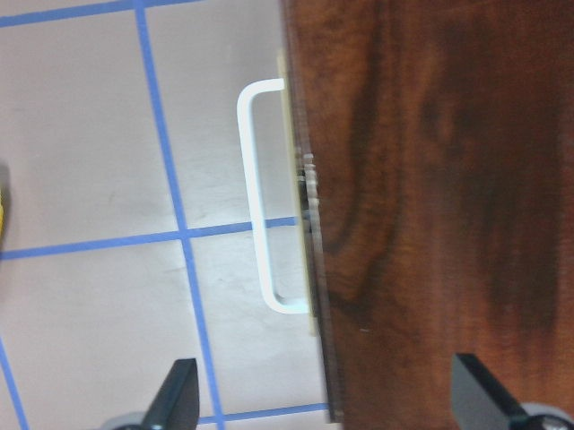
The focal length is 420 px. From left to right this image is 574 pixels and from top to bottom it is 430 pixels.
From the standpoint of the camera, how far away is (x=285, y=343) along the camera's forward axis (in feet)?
1.537

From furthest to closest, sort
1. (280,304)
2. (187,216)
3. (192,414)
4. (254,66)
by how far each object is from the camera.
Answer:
(280,304), (187,216), (254,66), (192,414)

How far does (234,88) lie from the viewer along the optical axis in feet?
1.310

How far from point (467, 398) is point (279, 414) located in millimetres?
403

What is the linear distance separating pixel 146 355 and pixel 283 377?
0.513 ft

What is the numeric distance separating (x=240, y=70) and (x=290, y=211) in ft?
0.482

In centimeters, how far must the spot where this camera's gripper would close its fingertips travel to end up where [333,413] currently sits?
15.2

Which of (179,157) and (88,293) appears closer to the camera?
(179,157)

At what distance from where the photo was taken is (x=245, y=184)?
42.3 cm

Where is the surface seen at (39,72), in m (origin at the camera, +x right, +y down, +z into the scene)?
(-0.233, -0.135, 0.387)

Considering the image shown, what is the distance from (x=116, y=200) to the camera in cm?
42.0

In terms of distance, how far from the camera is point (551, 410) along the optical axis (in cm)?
28.0

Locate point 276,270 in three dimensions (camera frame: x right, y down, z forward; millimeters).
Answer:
(-14, 58, 447)

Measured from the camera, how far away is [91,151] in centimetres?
40.7

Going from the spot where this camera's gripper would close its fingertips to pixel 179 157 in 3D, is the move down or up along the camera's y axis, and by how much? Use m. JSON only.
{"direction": "up", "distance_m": 0.117}

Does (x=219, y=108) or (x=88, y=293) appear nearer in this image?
(x=219, y=108)

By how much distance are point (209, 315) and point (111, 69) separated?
10.53 inches

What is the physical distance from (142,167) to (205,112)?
84 millimetres

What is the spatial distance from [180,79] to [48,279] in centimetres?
25.1

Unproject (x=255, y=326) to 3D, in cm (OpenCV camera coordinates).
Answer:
(-3.8, 12.2, 46.2)

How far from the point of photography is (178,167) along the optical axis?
41.5 cm

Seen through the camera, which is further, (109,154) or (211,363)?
(211,363)

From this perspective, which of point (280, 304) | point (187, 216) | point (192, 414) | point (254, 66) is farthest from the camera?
point (280, 304)

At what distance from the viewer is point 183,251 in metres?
0.436

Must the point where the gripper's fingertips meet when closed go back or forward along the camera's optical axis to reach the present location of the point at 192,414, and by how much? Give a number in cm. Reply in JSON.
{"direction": "back", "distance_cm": 2.3}

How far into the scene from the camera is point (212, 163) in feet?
1.364

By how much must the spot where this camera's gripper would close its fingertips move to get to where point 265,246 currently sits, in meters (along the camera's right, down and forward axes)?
(-0.038, -0.026, 0.280)
